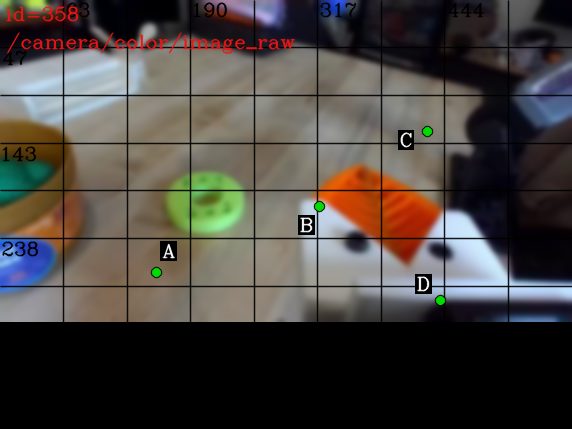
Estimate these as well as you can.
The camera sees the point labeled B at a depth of 5.4 in.
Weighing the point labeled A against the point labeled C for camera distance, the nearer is the point labeled A.
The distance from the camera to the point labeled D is 3.4 in.
